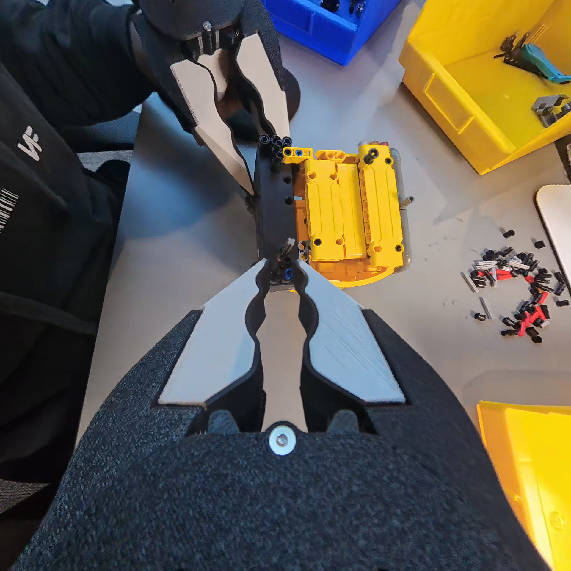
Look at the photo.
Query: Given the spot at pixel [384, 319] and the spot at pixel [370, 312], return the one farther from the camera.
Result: The spot at pixel [384, 319].
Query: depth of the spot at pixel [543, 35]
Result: 386 mm.
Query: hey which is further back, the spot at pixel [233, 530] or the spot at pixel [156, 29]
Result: The spot at pixel [156, 29].
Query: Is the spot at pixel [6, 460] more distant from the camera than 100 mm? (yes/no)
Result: Yes.
